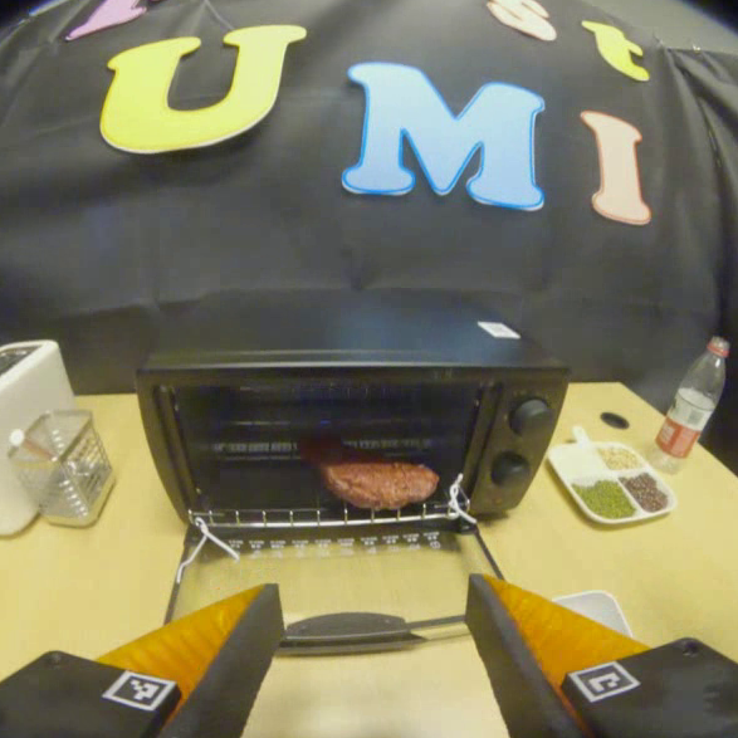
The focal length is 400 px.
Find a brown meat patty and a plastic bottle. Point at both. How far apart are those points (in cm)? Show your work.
Brown meat patty: at (375, 482), depth ≈ 33.6 cm
Plastic bottle: at (698, 394), depth ≈ 38.8 cm
Gap in the image plane ≈ 43.7 cm
Depth gap = 38.8 - 33.6 = 5.2 cm
Total distance = sqrt(gap in the image plane^2 + depth gap^2) = sqrt(43.7^2 + 5.2^2) = 44.0 cm
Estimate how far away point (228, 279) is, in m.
0.564
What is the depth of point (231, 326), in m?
0.357
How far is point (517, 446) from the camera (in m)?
0.348
